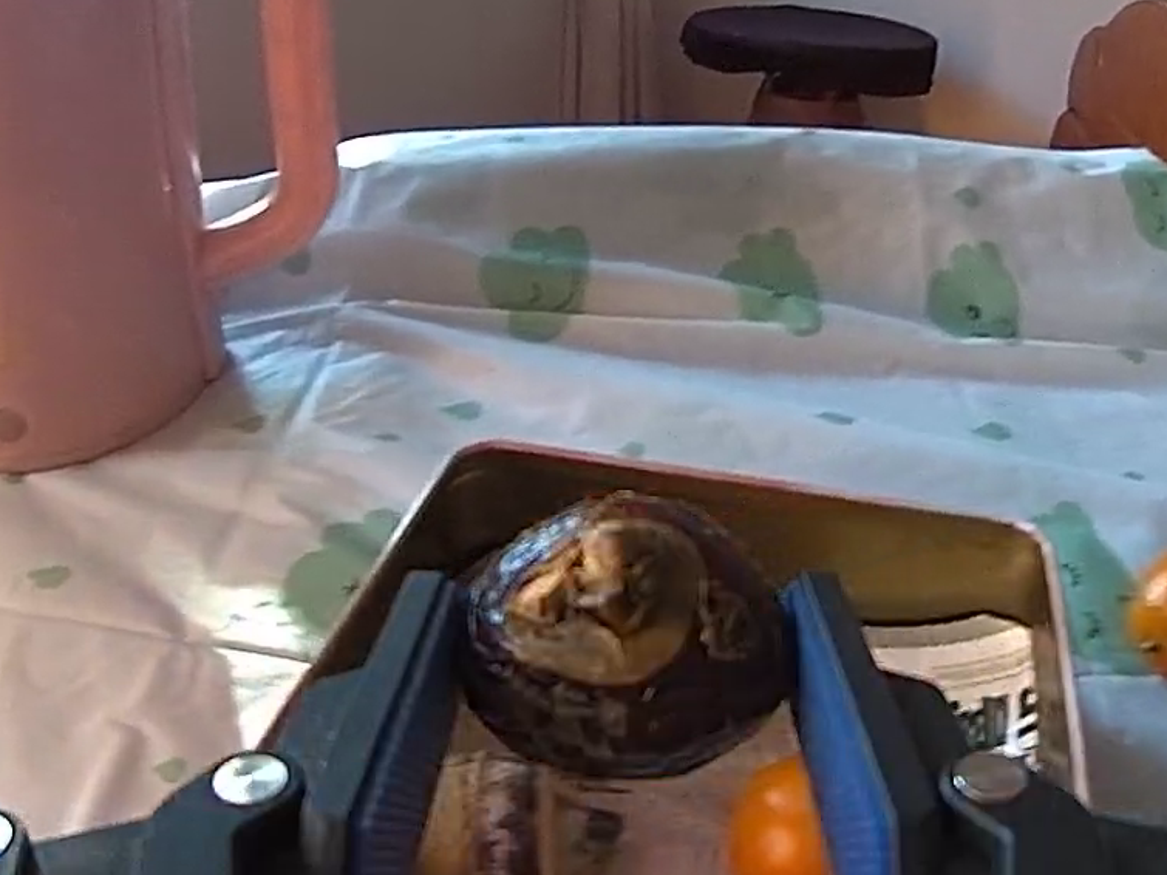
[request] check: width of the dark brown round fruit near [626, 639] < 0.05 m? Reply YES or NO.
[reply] YES
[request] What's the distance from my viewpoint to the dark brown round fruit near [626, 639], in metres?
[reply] Approximately 0.100 m.
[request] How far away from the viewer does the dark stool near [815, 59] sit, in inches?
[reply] That's 75.5 in.
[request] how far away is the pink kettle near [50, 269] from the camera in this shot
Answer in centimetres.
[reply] It's 27.2 cm away.
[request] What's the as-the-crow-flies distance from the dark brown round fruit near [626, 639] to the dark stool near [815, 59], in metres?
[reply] 1.981 m or so.
